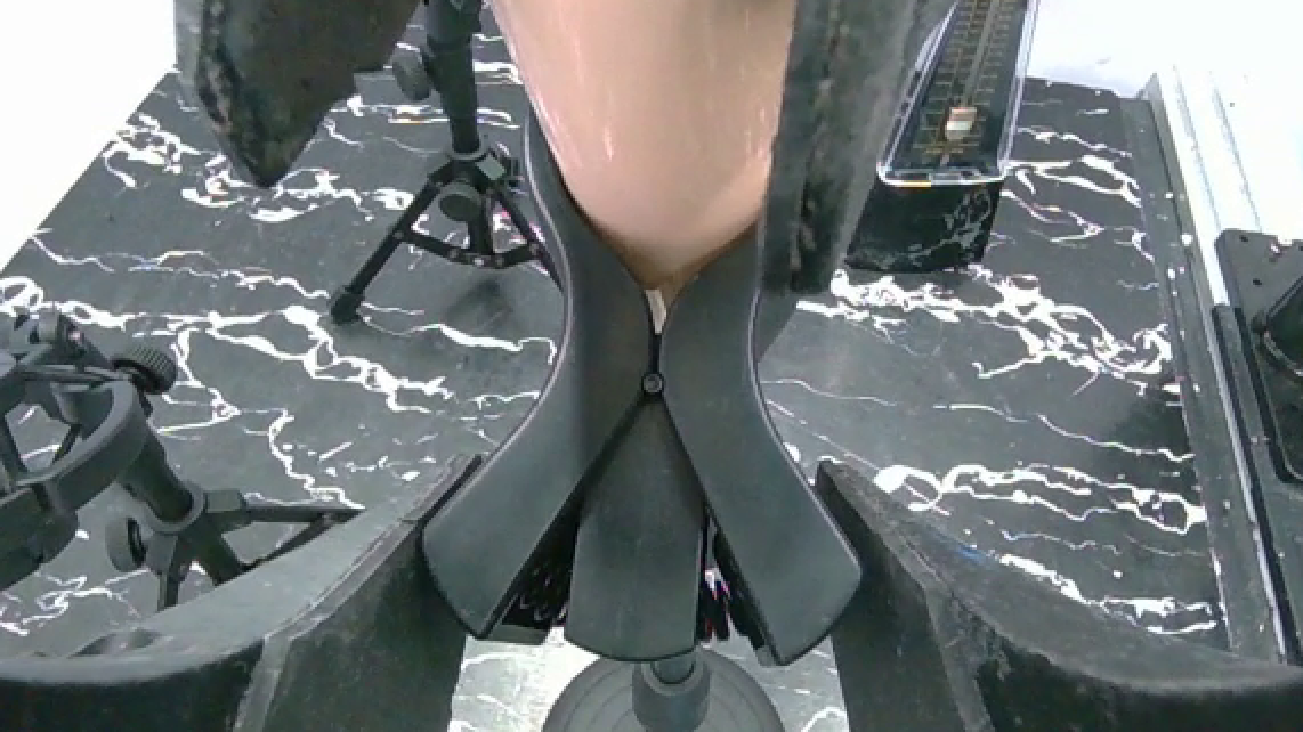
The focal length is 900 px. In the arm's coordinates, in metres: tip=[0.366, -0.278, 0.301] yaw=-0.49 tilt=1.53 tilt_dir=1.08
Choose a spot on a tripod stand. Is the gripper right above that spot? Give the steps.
Tripod stand: at (471, 185)
Spot straight below the gripper: (647, 478)
Error right in the image ≈ -0.088 m
Error up in the image ≈ 0.290 m
Image right, in the arm's axes = (cos(yaw), sin(yaw)) = (cos(-0.49), sin(-0.49)) = (0.882, -0.471)
Image up, in the arm's axes = (-sin(yaw), cos(yaw)) = (0.471, 0.882)
Move = error right · image right + error up · image up = -0.088 · (0.882, -0.471) + 0.290 · (0.471, 0.882) = (0.059, 0.297) m
Goal = tip + move = (0.366, -0.278) + (0.059, 0.297) = (0.425, 0.019) m
Length of the move = √(0.059² + 0.297²) = 0.303 m
Lined up (within 0.02 m)? 0.303 ≥ 0.02, so no
